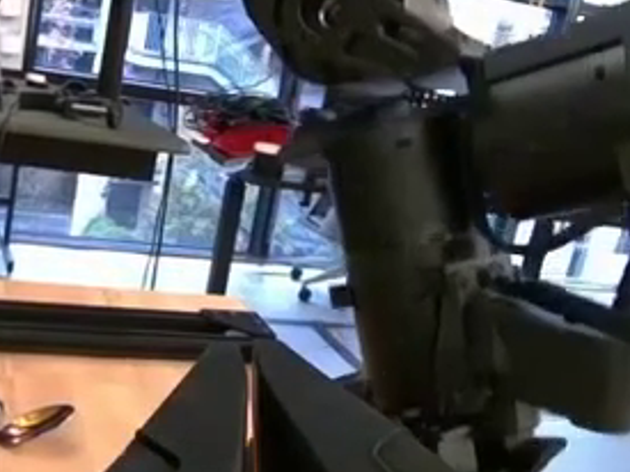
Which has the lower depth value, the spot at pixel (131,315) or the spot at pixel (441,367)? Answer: the spot at pixel (441,367)
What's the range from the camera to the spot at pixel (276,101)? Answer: 277.7 centimetres
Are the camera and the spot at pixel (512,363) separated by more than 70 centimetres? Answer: no
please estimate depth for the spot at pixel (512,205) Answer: 28.5 centimetres
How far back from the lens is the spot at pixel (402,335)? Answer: 29.7 centimetres
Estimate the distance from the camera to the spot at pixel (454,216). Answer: 30.4 centimetres
